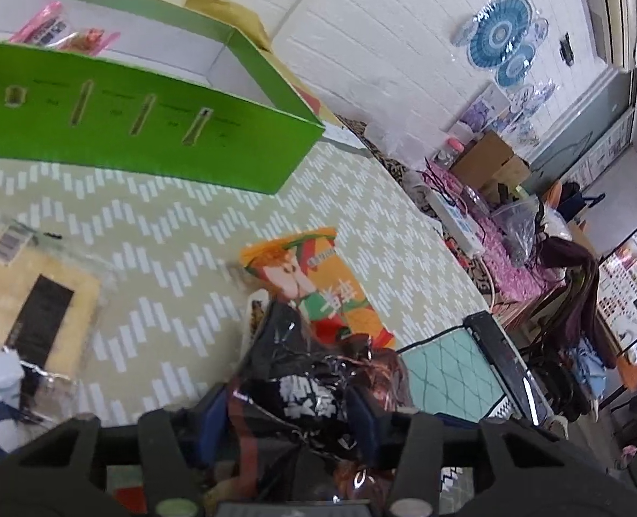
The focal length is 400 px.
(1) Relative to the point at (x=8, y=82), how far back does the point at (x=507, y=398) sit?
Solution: ~20.6cm
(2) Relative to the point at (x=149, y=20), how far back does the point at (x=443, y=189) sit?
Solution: ~84.3cm
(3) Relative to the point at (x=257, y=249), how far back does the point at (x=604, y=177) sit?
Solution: ~277.2cm
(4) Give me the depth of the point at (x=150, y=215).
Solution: ~20.9cm
